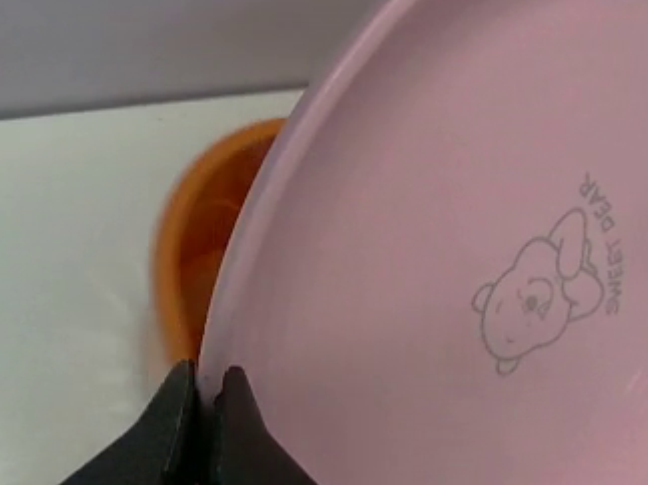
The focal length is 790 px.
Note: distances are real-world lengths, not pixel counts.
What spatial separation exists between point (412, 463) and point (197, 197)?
7.46 inches

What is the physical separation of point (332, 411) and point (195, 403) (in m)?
0.051

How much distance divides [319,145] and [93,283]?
362mm

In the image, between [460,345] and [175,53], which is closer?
[460,345]

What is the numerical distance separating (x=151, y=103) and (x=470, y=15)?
397mm

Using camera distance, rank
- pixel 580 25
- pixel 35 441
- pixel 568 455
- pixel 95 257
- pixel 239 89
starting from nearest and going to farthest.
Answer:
pixel 580 25 < pixel 568 455 < pixel 35 441 < pixel 95 257 < pixel 239 89

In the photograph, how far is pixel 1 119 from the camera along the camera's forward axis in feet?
1.568

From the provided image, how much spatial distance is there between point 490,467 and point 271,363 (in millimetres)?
78

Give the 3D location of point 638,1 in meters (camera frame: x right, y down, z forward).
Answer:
(0.064, -0.049, 0.170)

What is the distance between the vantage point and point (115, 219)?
489 millimetres

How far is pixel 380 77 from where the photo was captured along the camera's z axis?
0.472ft

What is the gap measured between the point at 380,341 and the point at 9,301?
0.343 m

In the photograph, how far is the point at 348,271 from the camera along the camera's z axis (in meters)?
0.158

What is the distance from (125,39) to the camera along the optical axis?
43.5cm

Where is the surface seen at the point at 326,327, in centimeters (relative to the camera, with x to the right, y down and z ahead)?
(0.0, 1.7, 15.9)

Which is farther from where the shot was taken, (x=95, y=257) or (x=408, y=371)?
(x=95, y=257)

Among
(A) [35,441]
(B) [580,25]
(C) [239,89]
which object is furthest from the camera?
(C) [239,89]

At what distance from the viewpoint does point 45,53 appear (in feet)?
1.389

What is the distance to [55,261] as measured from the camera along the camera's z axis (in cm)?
46.6

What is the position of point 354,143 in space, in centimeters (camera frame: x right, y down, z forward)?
(0.5, -1.8, 14.8)

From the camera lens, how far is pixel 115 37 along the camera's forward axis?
1.409 ft

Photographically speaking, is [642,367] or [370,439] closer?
[370,439]

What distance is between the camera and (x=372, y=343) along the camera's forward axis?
0.167m
